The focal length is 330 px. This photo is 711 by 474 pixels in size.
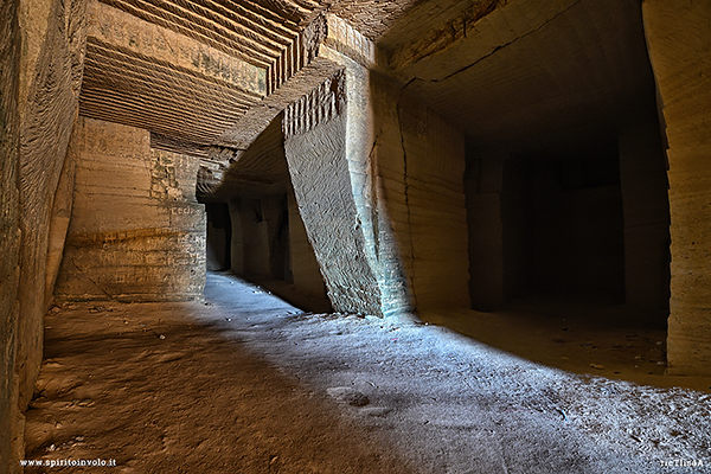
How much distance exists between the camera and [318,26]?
10.7ft

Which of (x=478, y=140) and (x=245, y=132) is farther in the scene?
(x=478, y=140)

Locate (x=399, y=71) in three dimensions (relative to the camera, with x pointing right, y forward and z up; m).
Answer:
(0.52, 3.91, 1.94)

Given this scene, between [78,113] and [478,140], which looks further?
[478,140]

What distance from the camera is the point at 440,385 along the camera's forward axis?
2.15 metres

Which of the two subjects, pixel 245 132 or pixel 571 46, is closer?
pixel 571 46

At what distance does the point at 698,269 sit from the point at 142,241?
5.67 m

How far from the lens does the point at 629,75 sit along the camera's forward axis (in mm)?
4172

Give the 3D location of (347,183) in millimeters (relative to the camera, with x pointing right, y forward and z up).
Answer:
(-87, 3785, 611)

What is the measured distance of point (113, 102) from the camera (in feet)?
12.5

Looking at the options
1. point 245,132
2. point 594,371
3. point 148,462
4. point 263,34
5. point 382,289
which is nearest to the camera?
point 148,462

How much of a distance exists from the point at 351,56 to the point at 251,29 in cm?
103

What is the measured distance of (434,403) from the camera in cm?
189

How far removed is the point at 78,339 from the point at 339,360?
7.57 feet

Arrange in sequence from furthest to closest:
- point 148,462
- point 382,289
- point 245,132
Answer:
point 245,132, point 382,289, point 148,462

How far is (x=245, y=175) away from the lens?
6809 millimetres

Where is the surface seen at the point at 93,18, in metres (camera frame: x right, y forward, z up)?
(-2.19, 2.79, 1.83)

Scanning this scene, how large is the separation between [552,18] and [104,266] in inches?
226

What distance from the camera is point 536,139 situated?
240 inches

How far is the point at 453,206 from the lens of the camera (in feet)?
16.8

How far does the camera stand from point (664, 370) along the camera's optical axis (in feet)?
8.43

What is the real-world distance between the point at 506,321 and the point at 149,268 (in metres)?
4.96

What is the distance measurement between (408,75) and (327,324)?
10.2ft
